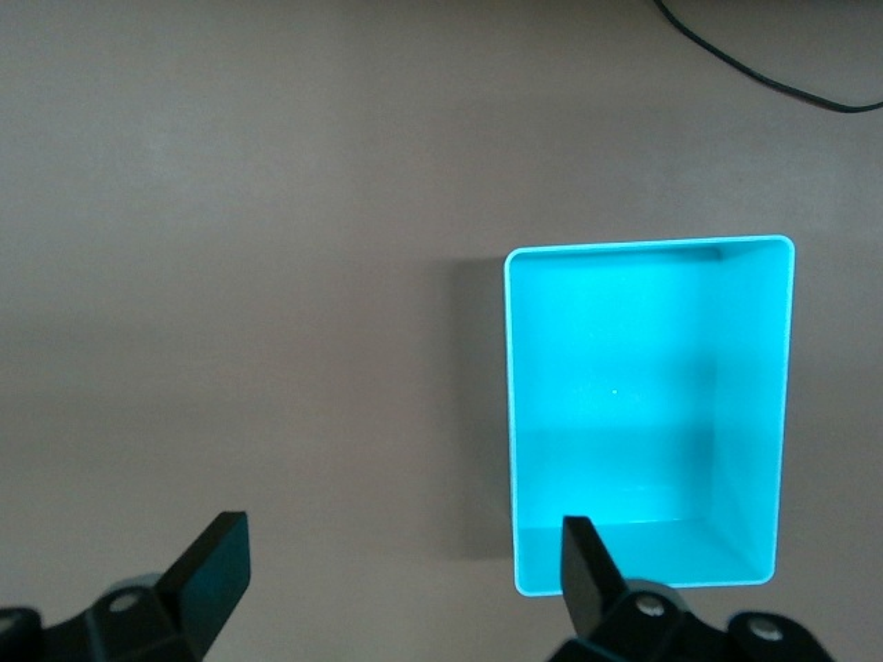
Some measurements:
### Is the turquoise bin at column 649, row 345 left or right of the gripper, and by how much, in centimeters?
Right: 22.3 centimeters.

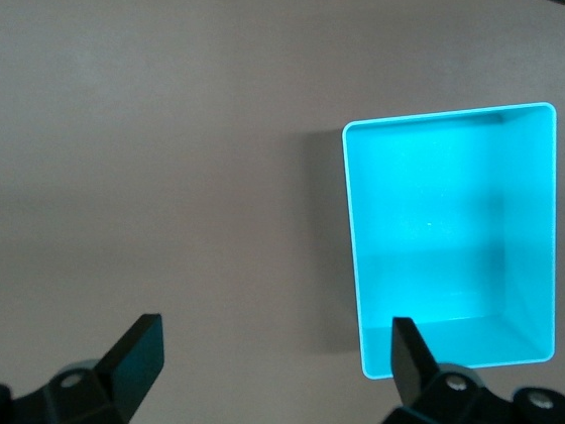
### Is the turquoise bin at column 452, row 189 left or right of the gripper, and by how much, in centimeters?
Right: 21.6 centimeters.

